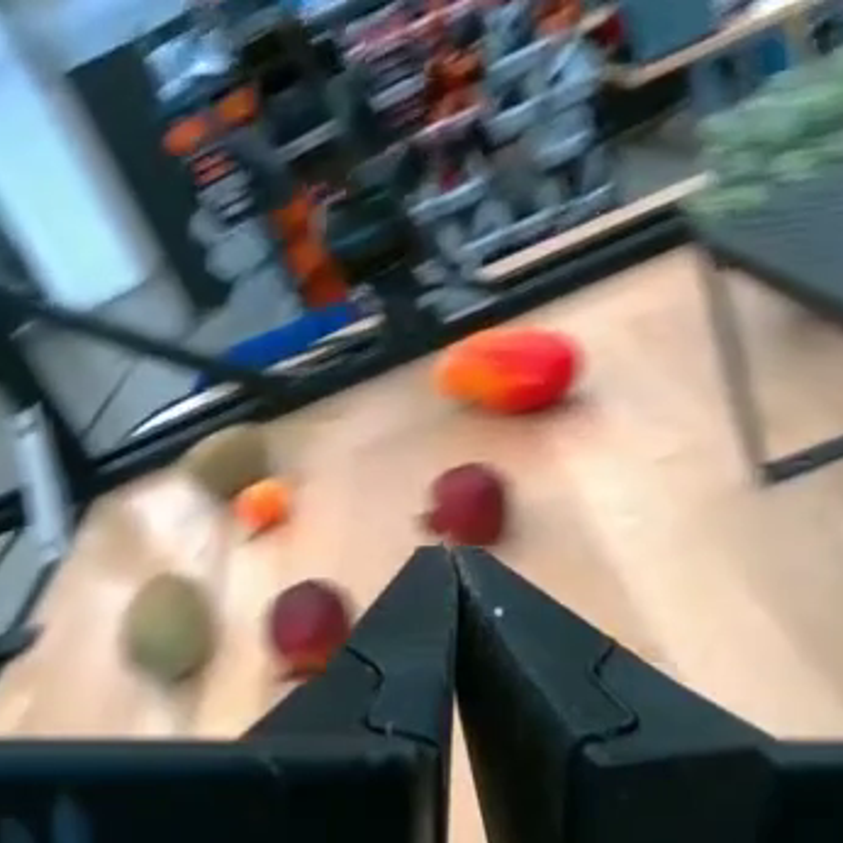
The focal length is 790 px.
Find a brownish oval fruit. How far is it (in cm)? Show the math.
Location: (166, 622)
Edge pixels: (144, 668), (198, 587)
Size in the image = √((198 - 144)² + (668 - 587)²) = 97 px
Actual size ≈ 5.6 cm
Depth = focal length × actual size / size in the image = 790 × 5.6 / 97 = 45.6 cm
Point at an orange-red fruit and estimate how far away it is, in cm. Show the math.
Location: (308, 622)
Edge pixels: (273, 645), (347, 608)
Size in the image = √((347 - 273)² + (645 - 608)²) = 83 px
Actual size ≈ 4.2 cm
Depth = focal length × actual size / size in the image = 790 × 4.2 / 83 = 40.0 cm
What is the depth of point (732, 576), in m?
0.356
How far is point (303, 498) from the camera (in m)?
0.602
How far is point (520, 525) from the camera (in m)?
0.457
